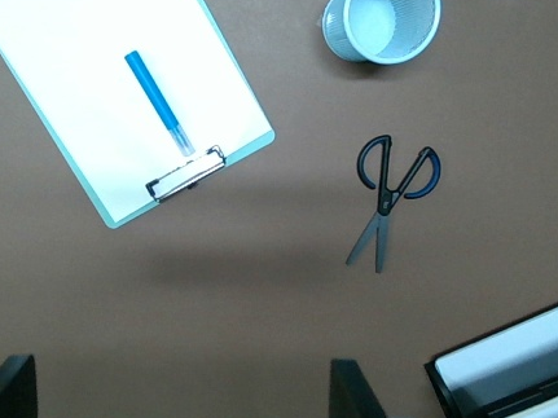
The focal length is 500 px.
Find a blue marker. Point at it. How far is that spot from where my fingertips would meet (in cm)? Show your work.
Where the fingertips would meet: at (187, 372), depth ≈ 16.4 cm
Blue marker: at (141, 71), depth ≈ 54.0 cm
Forward = object depth - fingertip depth = 54.0 - 16.4 = 37.6 cm
Right of the fingertips ≈ -7.4 cm
Down from the fingertips ≈ -18.7 cm
Straight-line distance = √(forward² + right² + down²) = √(37.6² + (-7.4)² + (-18.7)²) = 42.6 cm
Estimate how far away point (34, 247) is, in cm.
59.2
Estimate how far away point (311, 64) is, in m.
0.557
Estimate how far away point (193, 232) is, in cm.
59.2
